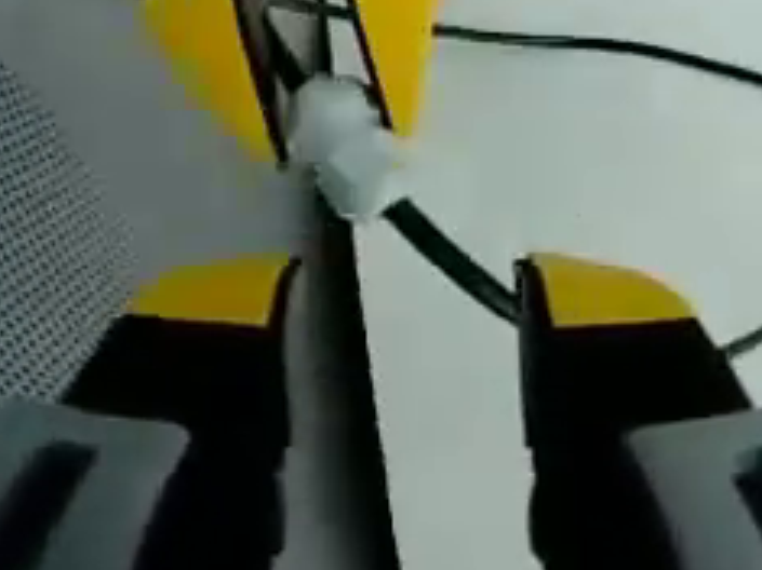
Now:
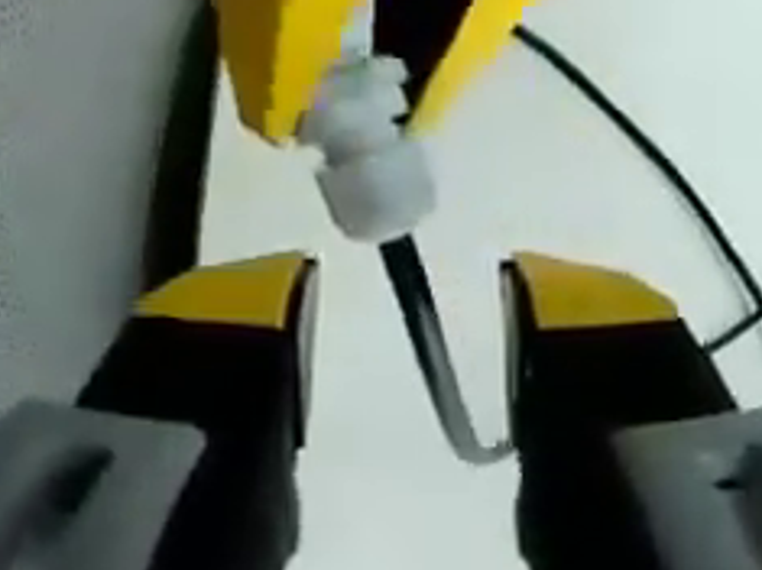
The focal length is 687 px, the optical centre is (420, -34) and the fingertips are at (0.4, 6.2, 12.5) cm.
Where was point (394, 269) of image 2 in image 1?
[416, 237]
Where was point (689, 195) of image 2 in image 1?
out of view
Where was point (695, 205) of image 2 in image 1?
out of view
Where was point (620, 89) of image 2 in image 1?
[716, 44]
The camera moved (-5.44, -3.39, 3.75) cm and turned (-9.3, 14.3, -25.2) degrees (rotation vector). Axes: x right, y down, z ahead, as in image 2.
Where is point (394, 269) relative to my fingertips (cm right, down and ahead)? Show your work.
In image 1: (416, 237)
Lens distortion: significant, but it mostly cancels in the depth
Without the rotation = (416, 237) rotated by (9.3, -14.3, 25.2) degrees = (157, 64)
Shift in x = 157 - 394 = -237 px
Pixels from centre = 157 - 420 = -263 px
Depth = (focal length * move right - pixels from centre * move ahead) / shift = (687 * (-5.44) - (-263) * 3.75) / (-237) = (-3737.28 - (-986.25)) / (-237) = -2751.03 / (-237) = 11.6 cm
Right of the camera ≈ -0.5 cm
Down from the camera ≈ 5.5 cm
Offset = (right, down, depth) - fingertips = (-0.5, 5.5, 11.6) - (0.4, 6.2, 12.5) = (-0.9, -0.7, -0.9) cm
Between the fingers? yes
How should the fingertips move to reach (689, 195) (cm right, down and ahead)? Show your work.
In image 1: out of view, so can't triangulate
Depth by eye ≈ 34.0 cm
Right of the camera ≈ 14.7 cm
Down from the camera ≈ 12.5 cm
Offset = (right, down, depth) - fingertips = (14.7, 12.5, 34.0) - (0.4, 6.2, 12.5) = (14.3, 6.3, 21.5) cm
Between the fingers? no
